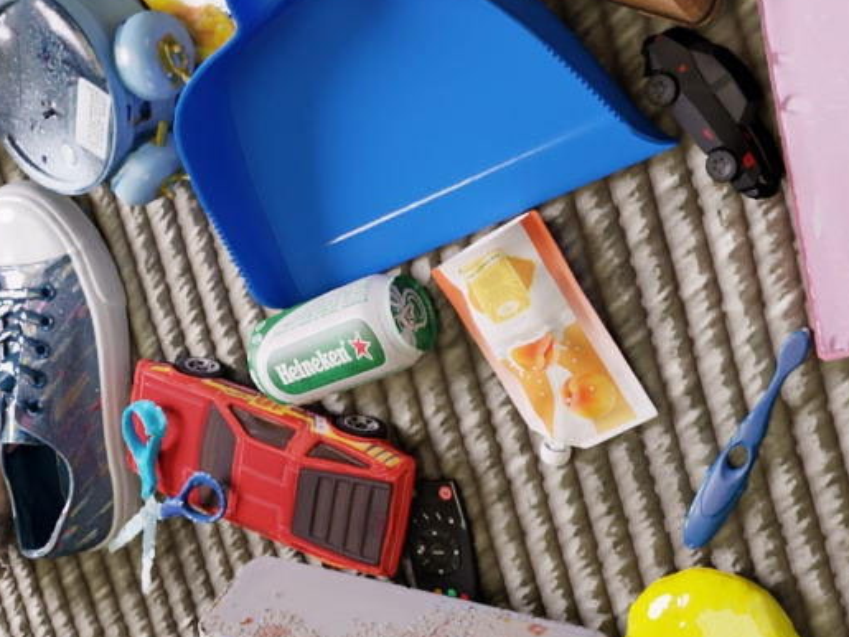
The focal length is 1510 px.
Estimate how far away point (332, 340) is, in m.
0.791
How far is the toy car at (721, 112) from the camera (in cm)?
69.0
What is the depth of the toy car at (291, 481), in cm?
86.4
